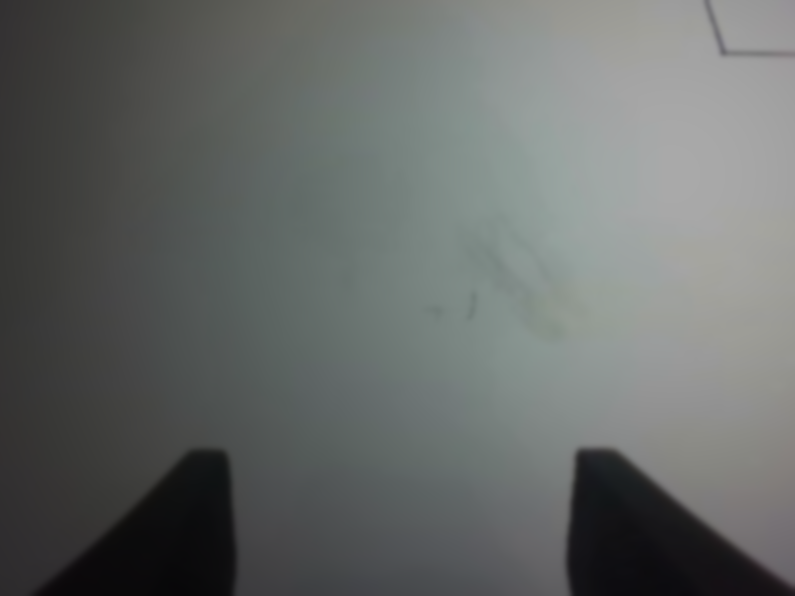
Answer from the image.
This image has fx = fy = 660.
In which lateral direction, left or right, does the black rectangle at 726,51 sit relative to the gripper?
right
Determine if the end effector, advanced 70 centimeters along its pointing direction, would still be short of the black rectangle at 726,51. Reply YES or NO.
NO
